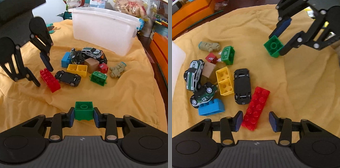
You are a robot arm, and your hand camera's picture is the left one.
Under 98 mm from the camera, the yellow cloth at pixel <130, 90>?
no
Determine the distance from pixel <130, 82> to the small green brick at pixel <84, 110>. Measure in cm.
16.4 cm
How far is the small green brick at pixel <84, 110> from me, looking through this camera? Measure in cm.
12.6 cm
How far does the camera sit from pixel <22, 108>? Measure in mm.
179 mm
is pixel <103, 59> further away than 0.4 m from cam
no
